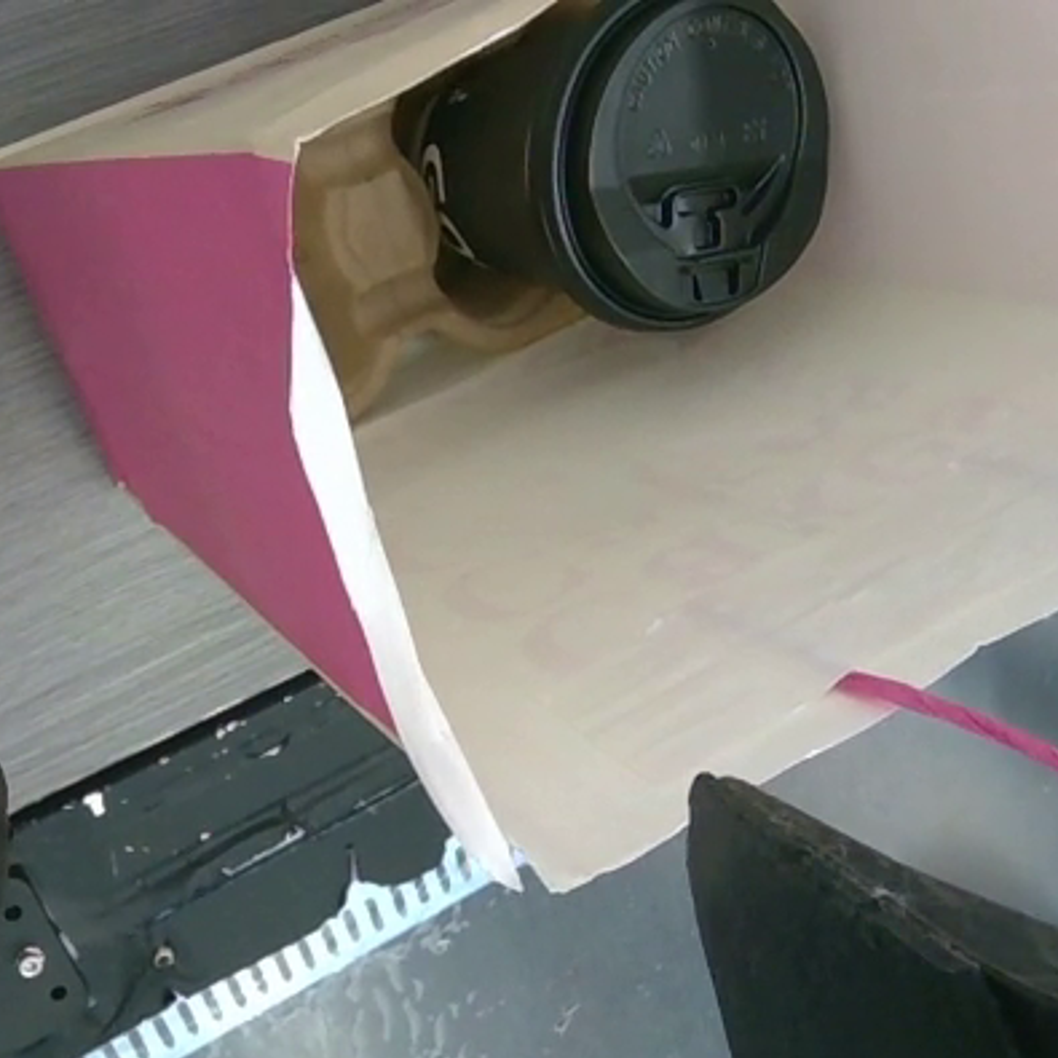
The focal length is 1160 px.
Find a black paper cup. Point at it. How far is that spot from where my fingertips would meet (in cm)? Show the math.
Where the fingertips would meet: at (344, 789), depth ≈ 14.9 cm
Black paper cup: at (620, 145), depth ≈ 29.3 cm
Ahead = object depth - fingertip depth = 29.3 - 14.9 = 14.4 cm
Right of the fingertips ≈ 6.8 cm
Down from the fingertips ≈ -14.6 cm
Distance = √(ahead² + right² + down²) = √(14.4² + 6.8² + (-14.6)²) = 21.6 cm
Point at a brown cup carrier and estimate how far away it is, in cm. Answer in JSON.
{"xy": [392, 293], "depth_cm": 38.2}
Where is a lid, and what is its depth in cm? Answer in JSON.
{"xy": [700, 108], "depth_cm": 30.1}
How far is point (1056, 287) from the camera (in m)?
0.284
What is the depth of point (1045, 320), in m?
0.284
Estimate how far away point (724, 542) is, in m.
0.253
